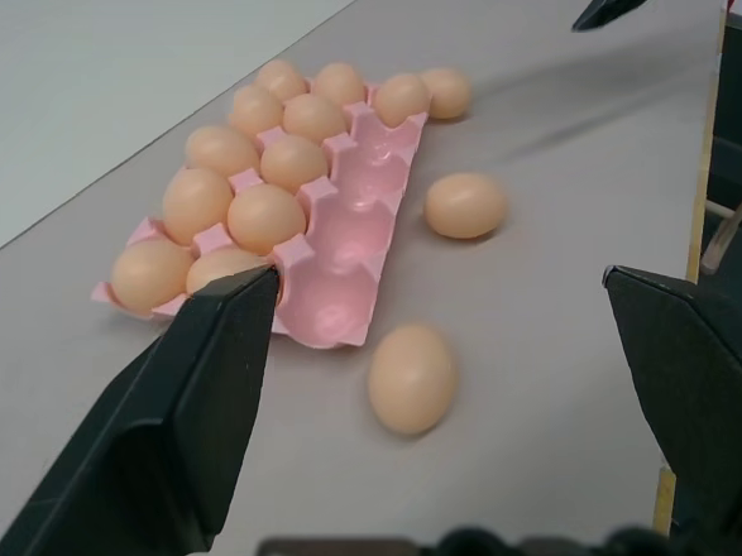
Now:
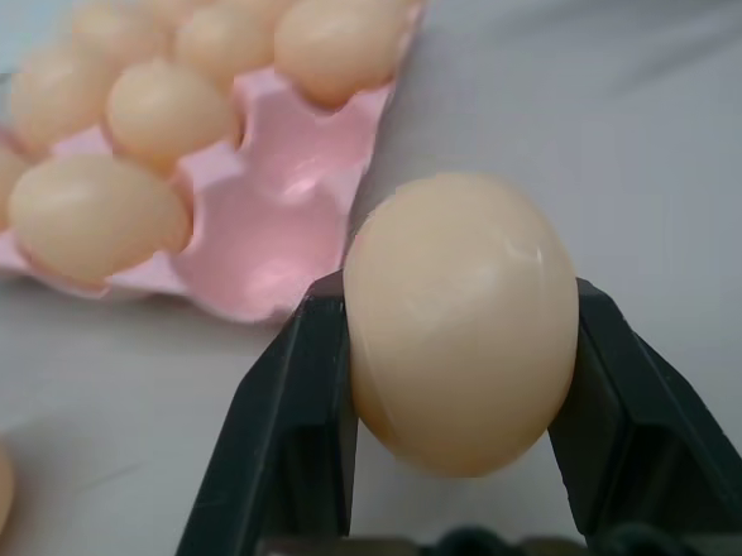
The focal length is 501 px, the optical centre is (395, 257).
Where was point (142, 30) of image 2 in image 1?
[239, 147]
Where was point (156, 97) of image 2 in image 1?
[259, 209]
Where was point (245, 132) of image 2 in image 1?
[311, 221]
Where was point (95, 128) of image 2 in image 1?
[219, 225]
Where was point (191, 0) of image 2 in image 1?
[267, 116]
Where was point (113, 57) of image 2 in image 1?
[223, 169]
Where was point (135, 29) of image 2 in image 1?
[235, 147]
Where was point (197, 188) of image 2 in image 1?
[286, 266]
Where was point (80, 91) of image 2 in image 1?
[209, 200]
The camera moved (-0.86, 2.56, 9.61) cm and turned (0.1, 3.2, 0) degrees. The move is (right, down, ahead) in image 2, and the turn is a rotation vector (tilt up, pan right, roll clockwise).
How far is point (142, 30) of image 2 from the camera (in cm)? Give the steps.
Match in image 1: (239, 147)
Lens distortion: small
Without the rotation = (239, 147) rotated by (-0.1, -3.2, 0) degrees = (208, 146)
Disparity in y = 146 - 30 = 116 px
Pixels from centre = 146 - 257 = -111 px
Depth = (focal length × move down - pixels from centre × move ahead) / disparity = (501 × 2.56 - (-111) × 9.61) / 116 = (1282.56 - (-1066.71)) / 116 = 2349.27 / 116 = 20.3 cm
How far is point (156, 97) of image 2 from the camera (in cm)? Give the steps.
Match in image 1: (259, 209)
Lens distortion: small
Without the rotation = (259, 209) rotated by (-0.1, -3.2, 0) degrees = (228, 209)
Disparity in y = 209 - 97 = 112 px
Pixels from centre = 209 - 257 = -48 px
Depth = (focal length × move down - pixels from centre × move ahead) / disparity = (501 × 2.56 - (-48) × 9.61) / 112 = (1282.56 - (-461.28)) / 112 = 1743.84 / 112 = 15.6 cm
